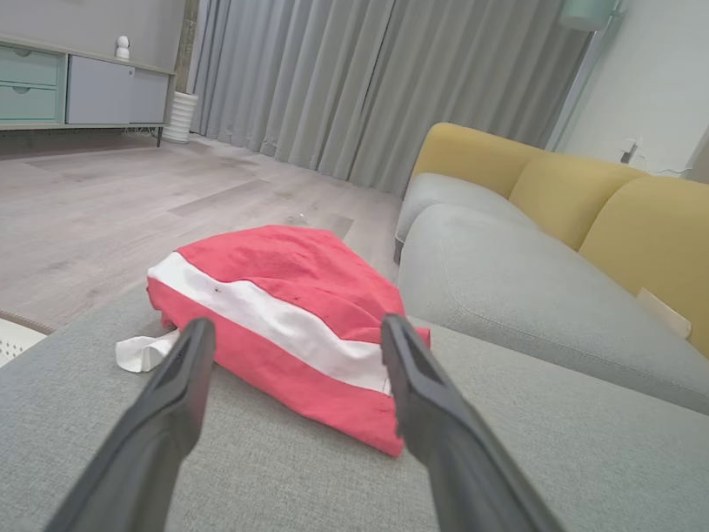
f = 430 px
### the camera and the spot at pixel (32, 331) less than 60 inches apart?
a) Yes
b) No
a) Yes

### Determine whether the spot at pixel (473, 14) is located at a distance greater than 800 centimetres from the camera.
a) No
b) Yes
a) No

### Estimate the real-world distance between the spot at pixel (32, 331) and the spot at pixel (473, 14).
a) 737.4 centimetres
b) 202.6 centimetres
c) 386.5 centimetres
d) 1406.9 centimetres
c) 386.5 centimetres

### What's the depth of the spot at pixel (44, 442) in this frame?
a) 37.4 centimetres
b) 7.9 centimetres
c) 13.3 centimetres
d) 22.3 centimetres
d) 22.3 centimetres

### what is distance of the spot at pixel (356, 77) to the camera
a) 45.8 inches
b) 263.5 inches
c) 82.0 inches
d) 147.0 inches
d) 147.0 inches

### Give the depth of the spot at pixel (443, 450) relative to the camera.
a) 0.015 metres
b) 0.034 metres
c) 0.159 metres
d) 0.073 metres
d) 0.073 metres

